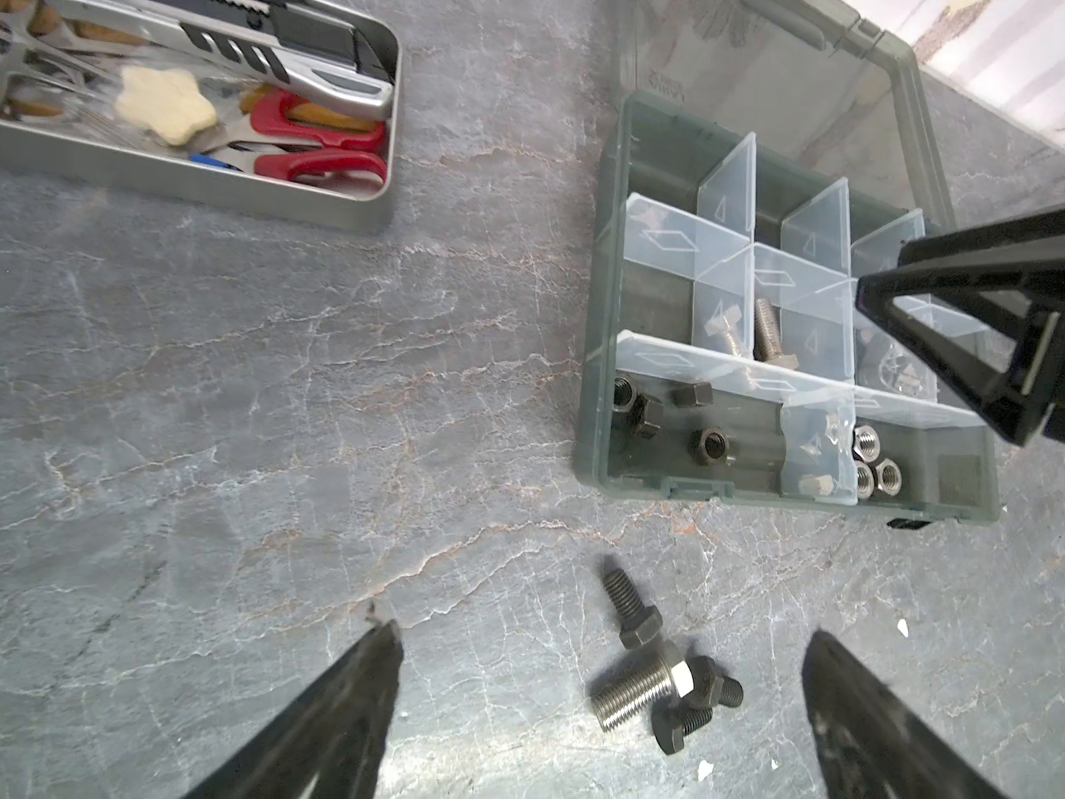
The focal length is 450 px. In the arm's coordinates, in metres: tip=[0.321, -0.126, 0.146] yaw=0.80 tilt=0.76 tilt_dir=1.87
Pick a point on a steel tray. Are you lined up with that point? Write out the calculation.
Steel tray: at (361, 215)
Spot straight below the gripper: (483, 557)
Offset right in the image ≈ -0.062 m
Offset up in the image ≈ 0.143 m
Image right, in the arm's axes = (cos(yaw), sin(yaw)) = (cos(0.80), sin(0.80)) = (0.697, 0.717)
Image up, in the arm's axes = (-sin(yaw), cos(yaw)) = (-0.717, 0.697)
Move = offset right · image right + offset up · image up = -0.062 · (0.697, 0.717) + 0.143 · (-0.717, 0.697) = (-0.146, 0.055) m
New position = tip + move = (0.321, -0.126) + (-0.146, 0.055) = (0.175, -0.071) m
Length of the move = √((-0.146)² + 0.055²) = 0.156 m
Lined up (within 0.02 m)? 0.156 ≥ 0.02, so no
